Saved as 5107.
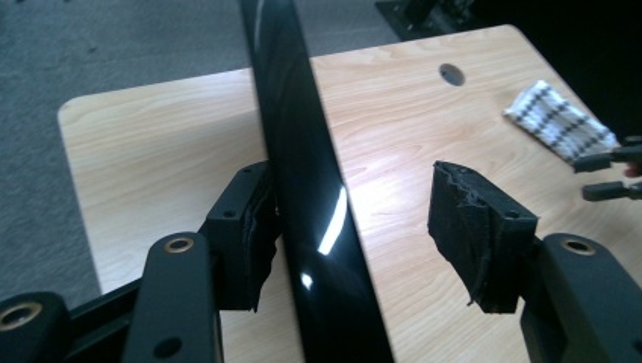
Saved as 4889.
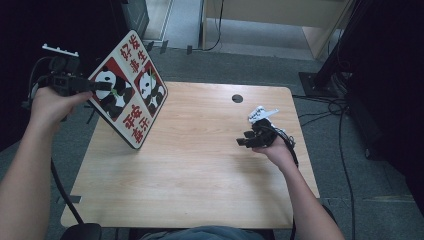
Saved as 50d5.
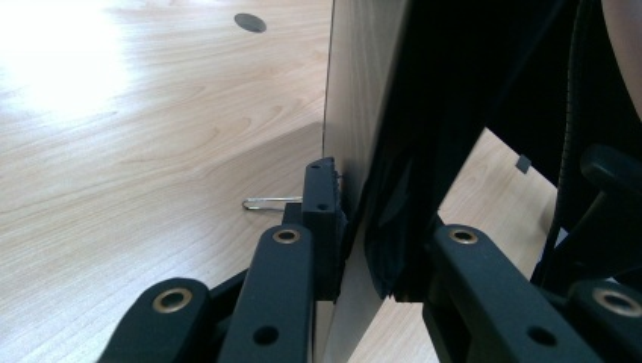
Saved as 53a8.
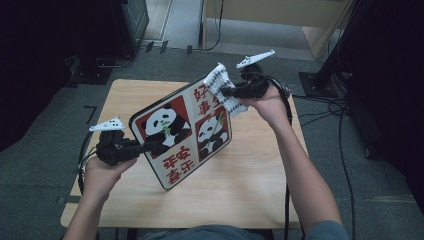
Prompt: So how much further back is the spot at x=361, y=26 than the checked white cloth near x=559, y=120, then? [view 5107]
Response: 1.066 meters.

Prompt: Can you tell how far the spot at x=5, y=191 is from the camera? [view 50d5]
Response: 0.240 meters.

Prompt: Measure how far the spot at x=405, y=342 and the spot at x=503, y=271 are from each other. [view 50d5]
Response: 0.256 meters.

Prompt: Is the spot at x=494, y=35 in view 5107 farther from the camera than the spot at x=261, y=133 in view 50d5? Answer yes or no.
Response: Yes.

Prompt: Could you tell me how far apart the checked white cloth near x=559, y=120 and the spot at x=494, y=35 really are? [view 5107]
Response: 0.231 meters.

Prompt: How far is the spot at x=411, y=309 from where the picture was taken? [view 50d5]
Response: 0.306 meters.

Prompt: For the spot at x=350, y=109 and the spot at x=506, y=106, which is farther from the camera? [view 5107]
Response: The spot at x=506, y=106.

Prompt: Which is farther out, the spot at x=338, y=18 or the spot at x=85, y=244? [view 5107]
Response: The spot at x=338, y=18.

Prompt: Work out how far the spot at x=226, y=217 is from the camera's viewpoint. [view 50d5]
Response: 0.292 meters.

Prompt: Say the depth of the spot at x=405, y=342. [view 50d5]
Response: 0.285 meters.

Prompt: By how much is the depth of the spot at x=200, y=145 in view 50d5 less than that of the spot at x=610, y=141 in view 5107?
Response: 0.156 meters.

